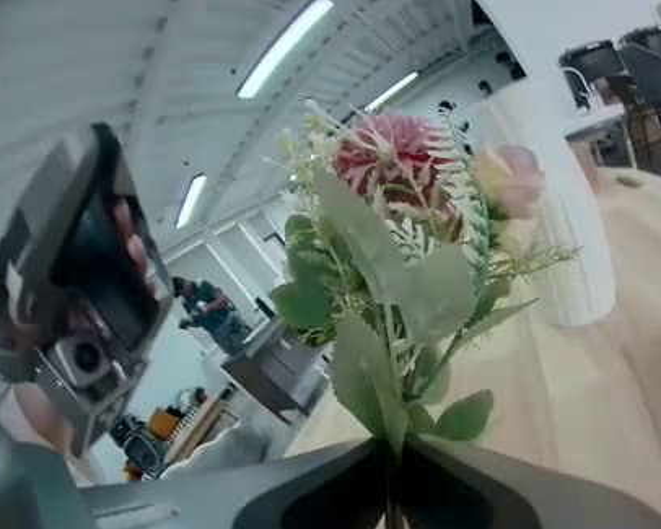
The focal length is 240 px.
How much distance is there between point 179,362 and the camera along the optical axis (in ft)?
12.71

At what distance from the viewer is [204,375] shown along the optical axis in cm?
389.8

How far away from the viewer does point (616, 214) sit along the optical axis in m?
0.25

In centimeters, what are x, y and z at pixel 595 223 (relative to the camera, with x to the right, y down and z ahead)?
(22.5, -5.1, 14.2)

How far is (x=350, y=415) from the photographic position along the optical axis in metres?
0.32

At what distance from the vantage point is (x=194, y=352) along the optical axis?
13.196 ft

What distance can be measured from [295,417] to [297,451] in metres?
1.89

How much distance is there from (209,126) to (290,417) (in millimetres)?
3312

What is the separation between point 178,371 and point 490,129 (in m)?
4.89

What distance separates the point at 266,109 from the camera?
3442 mm

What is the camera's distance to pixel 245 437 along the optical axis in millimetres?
1719

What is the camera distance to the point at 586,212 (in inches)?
5.64

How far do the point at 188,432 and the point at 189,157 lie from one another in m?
3.21

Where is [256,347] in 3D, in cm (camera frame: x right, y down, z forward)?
(-50.5, 52.6, 159.2)

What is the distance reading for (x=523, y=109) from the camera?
0.15 m

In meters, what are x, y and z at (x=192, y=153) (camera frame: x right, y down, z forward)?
(-1.819, -1.464, 3.156)
